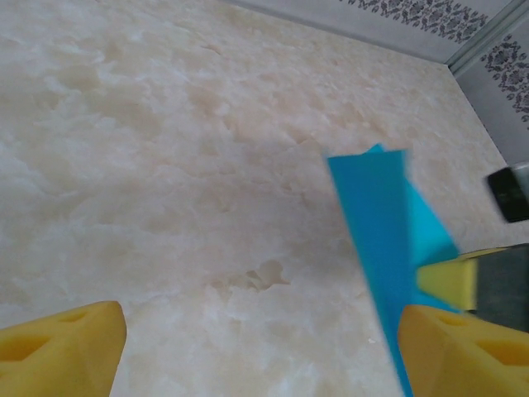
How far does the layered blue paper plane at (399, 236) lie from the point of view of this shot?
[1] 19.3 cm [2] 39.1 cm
1
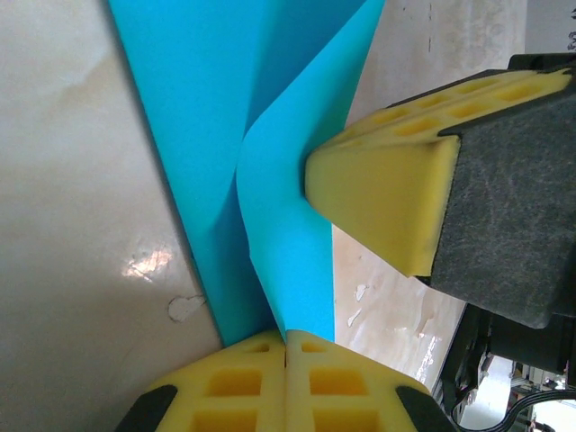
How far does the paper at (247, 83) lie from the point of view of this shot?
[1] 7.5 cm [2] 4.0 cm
1
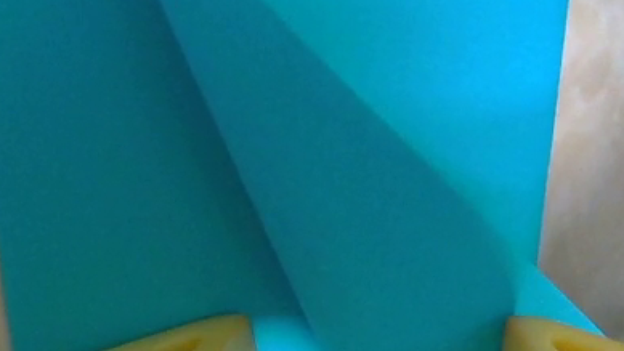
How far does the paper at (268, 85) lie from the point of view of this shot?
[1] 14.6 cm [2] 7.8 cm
2
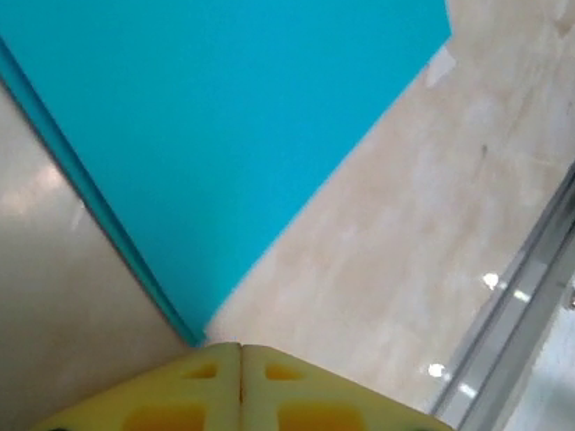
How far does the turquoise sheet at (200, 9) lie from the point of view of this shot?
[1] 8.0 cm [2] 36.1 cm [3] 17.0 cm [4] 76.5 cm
1
